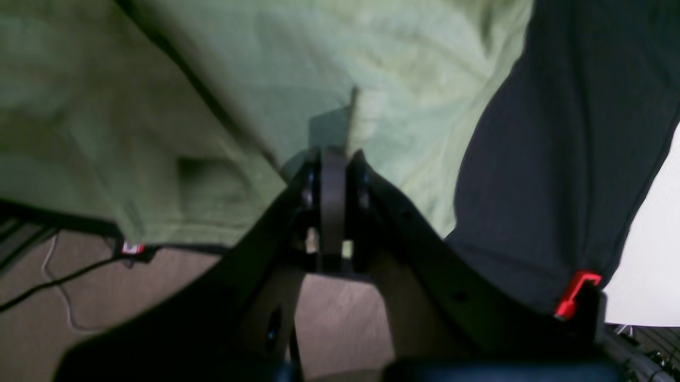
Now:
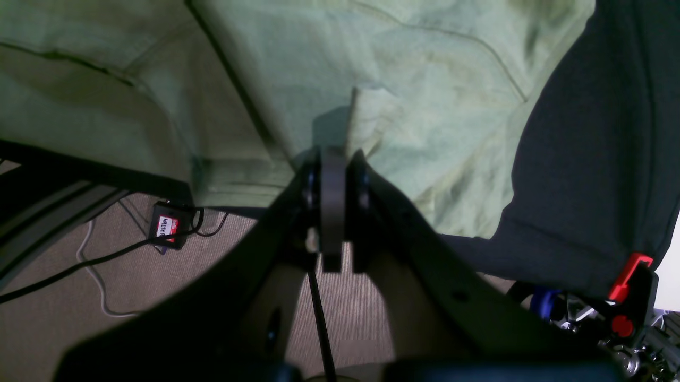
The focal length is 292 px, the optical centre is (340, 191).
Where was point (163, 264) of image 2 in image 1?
[132, 279]
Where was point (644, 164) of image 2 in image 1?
[579, 189]
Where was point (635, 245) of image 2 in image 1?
[578, 264]
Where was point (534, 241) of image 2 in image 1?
[480, 263]
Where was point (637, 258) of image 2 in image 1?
[582, 276]
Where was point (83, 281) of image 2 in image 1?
[50, 298]
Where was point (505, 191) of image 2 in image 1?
[446, 221]
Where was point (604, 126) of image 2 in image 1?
[539, 155]
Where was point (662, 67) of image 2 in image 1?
[591, 100]
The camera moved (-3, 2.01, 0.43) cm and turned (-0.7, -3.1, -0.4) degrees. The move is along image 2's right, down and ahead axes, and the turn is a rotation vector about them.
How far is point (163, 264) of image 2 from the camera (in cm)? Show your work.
Same point in image 1: (132, 279)
Lens distortion: small
Corrected for the turn = (132, 279) rotated by (0.7, 3.1, 0.4) degrees = (155, 271)
Disparity in x = 155 - 163 = -8 px, too small to triangulate
Estimated depth ≈ 97.5 cm
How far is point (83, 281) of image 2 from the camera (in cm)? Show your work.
Same point in image 1: (50, 298)
Lens distortion: small
Corrected for the turn = (50, 298) rotated by (0.7, 3.1, 0.4) degrees = (80, 287)
Disparity in y = 287 - 281 = 6 px, too small to triangulate
Estimated depth ≈ 96.6 cm
